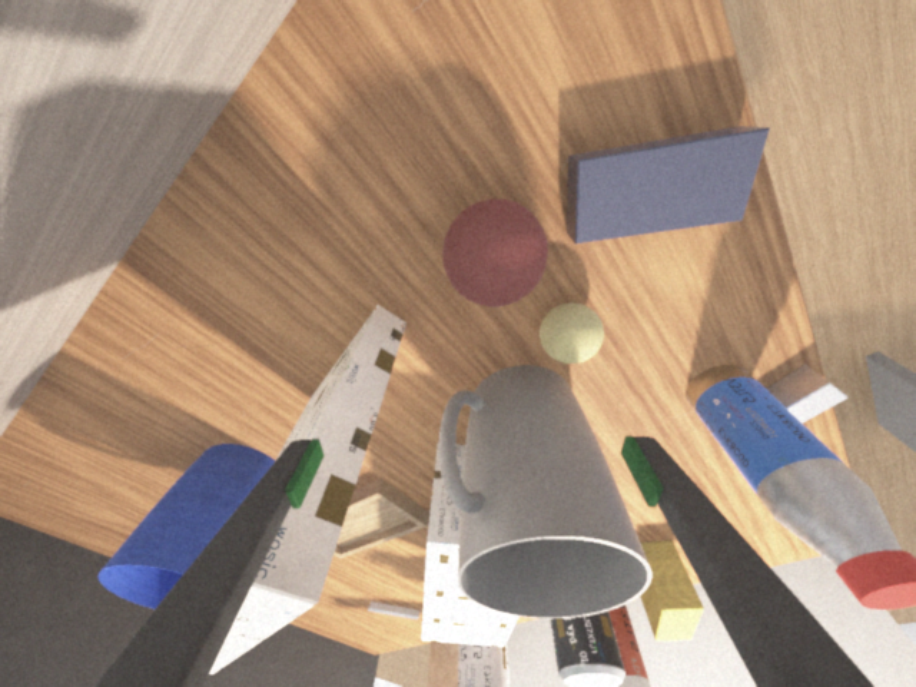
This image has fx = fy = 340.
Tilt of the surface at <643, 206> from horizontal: 0°
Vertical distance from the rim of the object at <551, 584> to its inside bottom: 13 cm
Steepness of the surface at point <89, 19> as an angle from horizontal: 90°
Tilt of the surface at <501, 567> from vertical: 1°
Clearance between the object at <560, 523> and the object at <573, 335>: 2 cm
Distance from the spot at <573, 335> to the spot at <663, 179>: 9 cm
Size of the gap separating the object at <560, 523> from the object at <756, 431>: 8 cm
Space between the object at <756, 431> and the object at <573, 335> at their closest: 10 cm
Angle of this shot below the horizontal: 56°
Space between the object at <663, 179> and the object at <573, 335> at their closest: 4 cm
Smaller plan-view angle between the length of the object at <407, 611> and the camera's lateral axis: 20°
